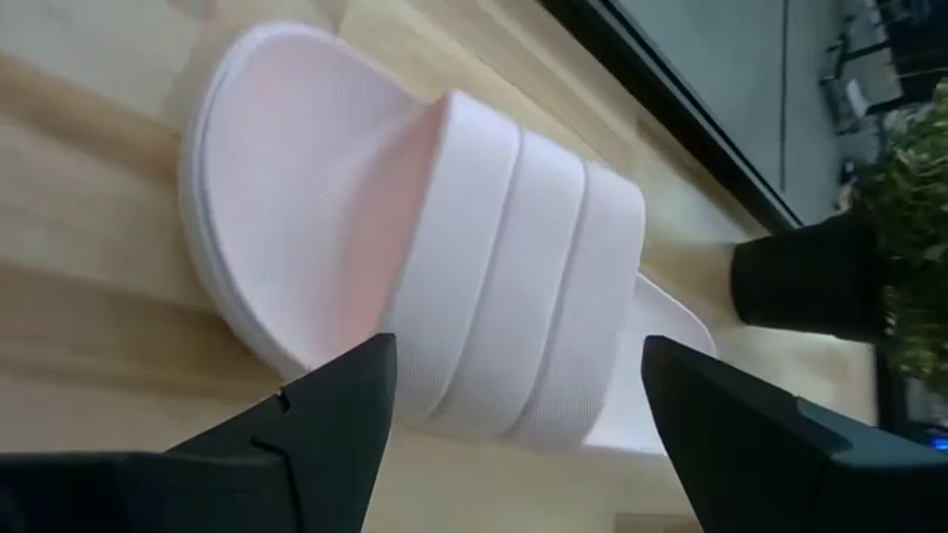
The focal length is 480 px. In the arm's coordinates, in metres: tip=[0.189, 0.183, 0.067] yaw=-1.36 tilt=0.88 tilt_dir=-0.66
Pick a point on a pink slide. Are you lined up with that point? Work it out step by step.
Pink slide: at (430, 302)
Going straight down, the gripper lands at: (460, 354)
Gap right in the picture ≈ -0.010 m
Gap up in the picture ≈ 0.012 m
Picture right, in the arm's axes = (cos(yaw), sin(yaw)) = (cos(-1.36), sin(-1.36)) = (0.209, -0.978)
Picture up, in the arm's axes = (-sin(yaw), cos(yaw)) = (0.978, 0.209)
Move = gap right × picture right + gap up × picture up = -0.010 × (0.209, -0.978) + 0.012 × (0.978, 0.209) = (0.010, 0.012) m
New position = tip + move = (0.189, 0.183) + (0.010, 0.012) = (0.199, 0.195) m
Distance to move = √(0.010² + 0.012²) = 0.016 m
Lined up (within 0.02 m)? 0.016 < 0.02, so yes
